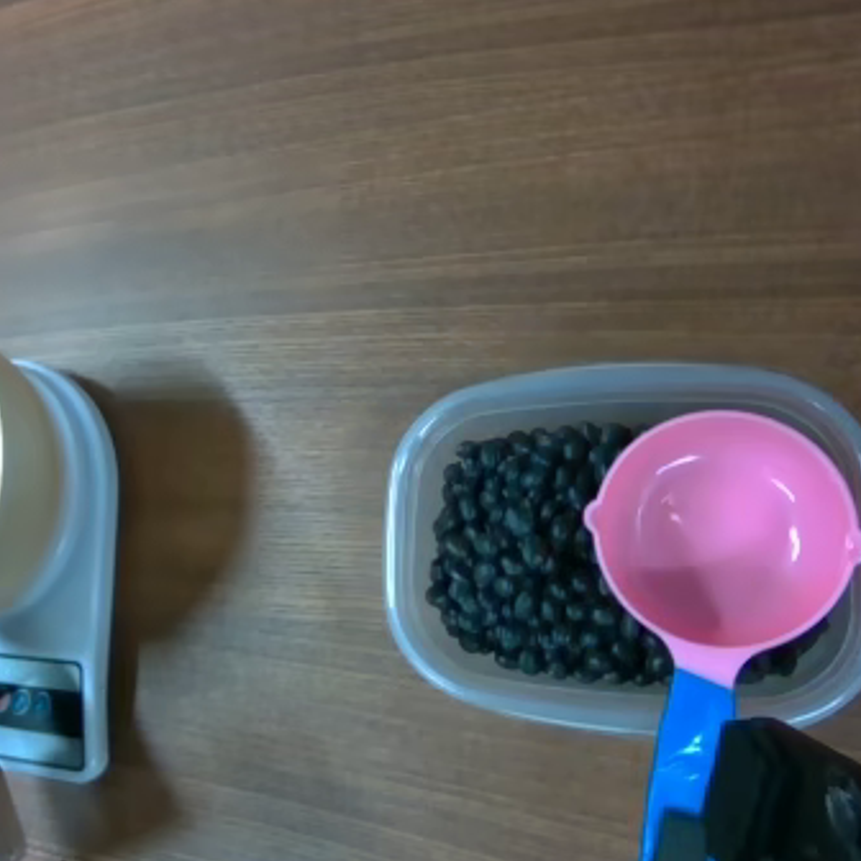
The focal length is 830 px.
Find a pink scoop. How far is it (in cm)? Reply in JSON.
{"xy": [718, 516], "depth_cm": 26.3}
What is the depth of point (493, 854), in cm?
34.7
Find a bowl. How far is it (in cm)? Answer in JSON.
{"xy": [634, 393], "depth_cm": 28.2}
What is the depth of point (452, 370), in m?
0.384
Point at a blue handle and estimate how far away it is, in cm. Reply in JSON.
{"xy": [703, 700], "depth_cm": 25.1}
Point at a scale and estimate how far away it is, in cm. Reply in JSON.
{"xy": [37, 649], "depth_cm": 42.8}
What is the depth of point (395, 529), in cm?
30.7
